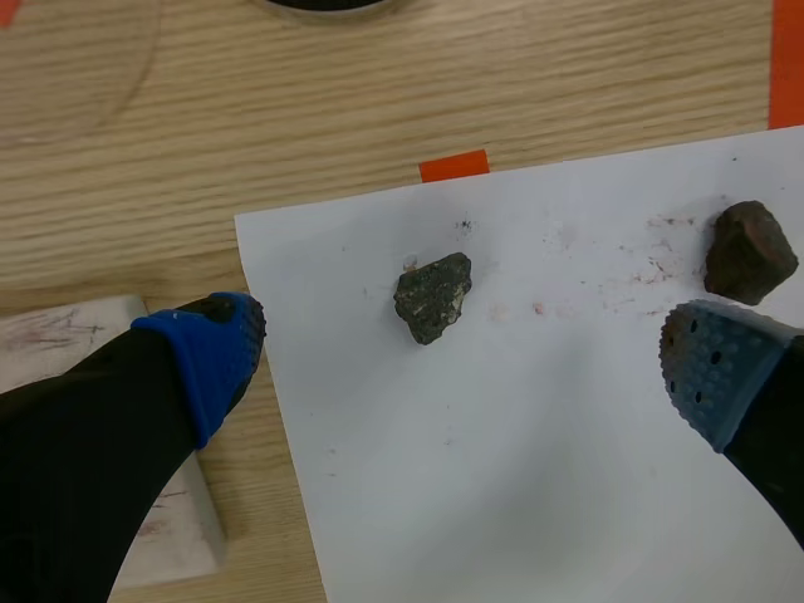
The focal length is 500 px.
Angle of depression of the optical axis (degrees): 76
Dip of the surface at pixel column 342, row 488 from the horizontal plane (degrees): 0
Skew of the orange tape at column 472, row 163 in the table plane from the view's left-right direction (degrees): 10
